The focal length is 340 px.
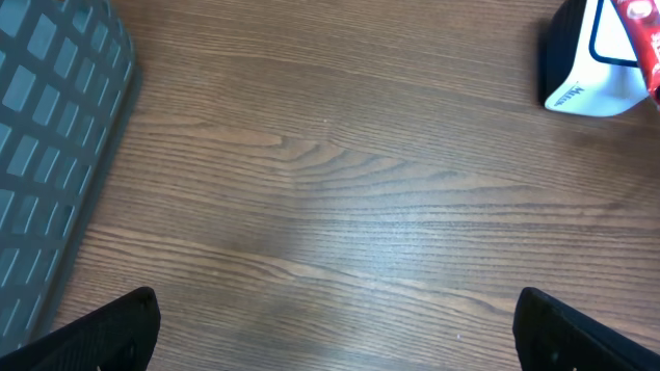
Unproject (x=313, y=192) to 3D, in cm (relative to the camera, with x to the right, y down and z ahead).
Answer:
(-1.7, 0.7, 34.3)

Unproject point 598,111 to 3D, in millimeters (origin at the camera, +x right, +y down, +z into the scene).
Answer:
(293, -81, 364)

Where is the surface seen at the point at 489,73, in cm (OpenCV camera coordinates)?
(18.3, -12.9, 38.7)

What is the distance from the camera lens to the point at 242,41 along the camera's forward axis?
0.379 meters

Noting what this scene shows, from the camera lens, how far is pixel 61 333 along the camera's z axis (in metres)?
0.067

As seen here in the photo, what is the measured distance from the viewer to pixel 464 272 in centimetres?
33.3

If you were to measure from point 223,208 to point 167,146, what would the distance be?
0.292ft

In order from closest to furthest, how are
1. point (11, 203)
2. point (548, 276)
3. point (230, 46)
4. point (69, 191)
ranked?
point (11, 203) < point (69, 191) < point (548, 276) < point (230, 46)

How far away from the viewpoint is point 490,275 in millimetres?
334

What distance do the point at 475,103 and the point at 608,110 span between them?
13.9 centimetres

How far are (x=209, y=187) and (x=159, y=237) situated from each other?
0.218 feet

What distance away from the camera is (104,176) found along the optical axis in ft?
1.096

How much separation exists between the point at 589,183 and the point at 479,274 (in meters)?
0.165

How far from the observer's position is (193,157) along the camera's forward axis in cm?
34.5

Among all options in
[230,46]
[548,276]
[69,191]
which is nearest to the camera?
[69,191]

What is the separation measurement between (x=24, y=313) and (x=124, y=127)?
0.185 m

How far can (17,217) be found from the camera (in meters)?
0.219

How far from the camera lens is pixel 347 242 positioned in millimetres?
334

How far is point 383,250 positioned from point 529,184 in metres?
0.176

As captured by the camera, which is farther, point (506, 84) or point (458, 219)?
point (506, 84)

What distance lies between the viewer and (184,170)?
0.341m

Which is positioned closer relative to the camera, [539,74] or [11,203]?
[11,203]

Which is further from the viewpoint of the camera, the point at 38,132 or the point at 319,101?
the point at 319,101
